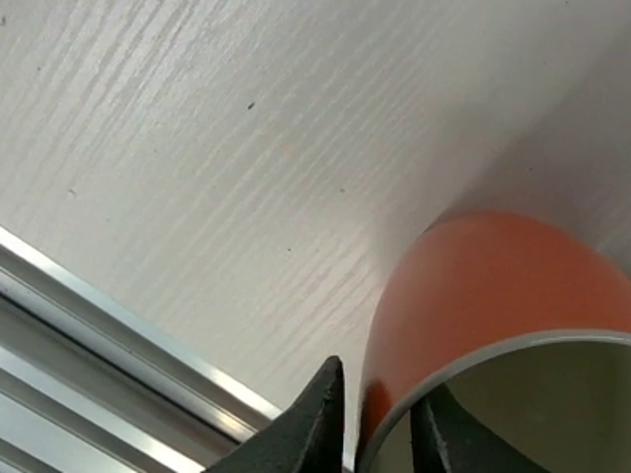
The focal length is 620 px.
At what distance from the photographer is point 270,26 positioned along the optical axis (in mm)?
186

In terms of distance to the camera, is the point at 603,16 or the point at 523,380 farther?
the point at 523,380

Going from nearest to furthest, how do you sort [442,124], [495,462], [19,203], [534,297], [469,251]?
[495,462]
[534,297]
[469,251]
[442,124]
[19,203]

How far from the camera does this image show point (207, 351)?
8.88 inches

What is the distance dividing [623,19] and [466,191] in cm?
6.7

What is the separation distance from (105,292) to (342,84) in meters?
0.108

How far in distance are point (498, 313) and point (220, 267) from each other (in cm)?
11.8

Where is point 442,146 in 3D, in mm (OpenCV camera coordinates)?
(40, -28, 193)

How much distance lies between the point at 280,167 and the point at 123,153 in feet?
0.161

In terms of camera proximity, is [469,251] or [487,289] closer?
[487,289]

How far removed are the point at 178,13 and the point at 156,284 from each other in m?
0.088

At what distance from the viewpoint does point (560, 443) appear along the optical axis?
17.3 cm

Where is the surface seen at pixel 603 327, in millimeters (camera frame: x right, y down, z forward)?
(51, 16, 106)

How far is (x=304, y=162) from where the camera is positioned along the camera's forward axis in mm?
199

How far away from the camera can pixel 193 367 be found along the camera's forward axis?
0.803ft

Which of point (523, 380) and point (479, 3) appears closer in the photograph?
point (479, 3)

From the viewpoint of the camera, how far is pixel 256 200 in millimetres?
205

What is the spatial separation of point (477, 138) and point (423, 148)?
17 millimetres

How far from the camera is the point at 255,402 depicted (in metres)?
0.248

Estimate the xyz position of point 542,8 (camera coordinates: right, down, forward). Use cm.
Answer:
(6.5, -6.5, 17.6)

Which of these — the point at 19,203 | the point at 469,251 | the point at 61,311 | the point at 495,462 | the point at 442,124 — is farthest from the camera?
the point at 61,311

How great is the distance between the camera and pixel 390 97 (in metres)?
0.189

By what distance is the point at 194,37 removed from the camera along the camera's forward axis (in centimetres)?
18.9
